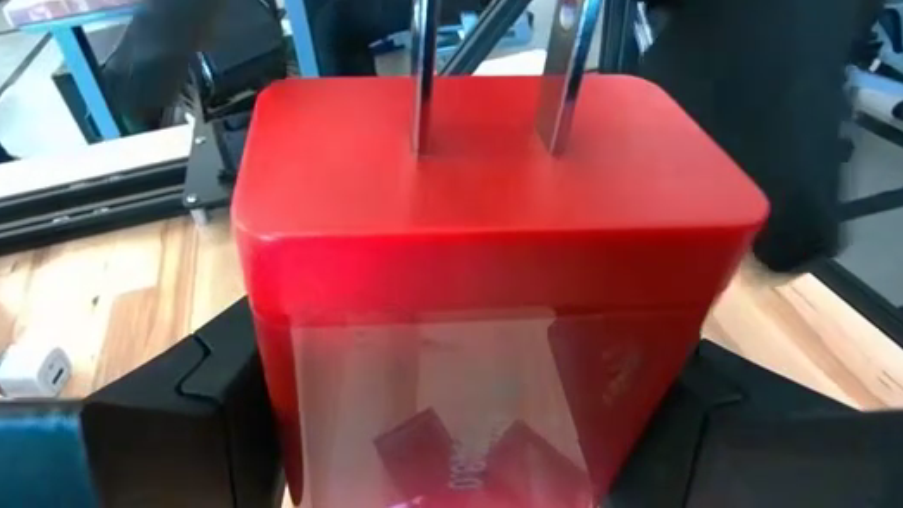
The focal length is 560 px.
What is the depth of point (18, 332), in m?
0.421
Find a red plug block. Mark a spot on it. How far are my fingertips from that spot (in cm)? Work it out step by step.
Where the fingertips would meet: at (437, 299), depth ≈ 11.0 cm
Red plug block: at (494, 215), depth ≈ 4.5 cm
Ahead = object depth - fingertip depth = 4.5 - 11.0 = -6.5 cm
Right of the fingertips ≈ -0.1 cm
Down from the fingertips ≈ -1.8 cm
Distance = √(ahead² + right² + down²) = √((-6.5)² + (-0.1)² + (-1.8)²) = 6.7 cm
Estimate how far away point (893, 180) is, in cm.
173.4
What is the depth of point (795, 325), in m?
0.333
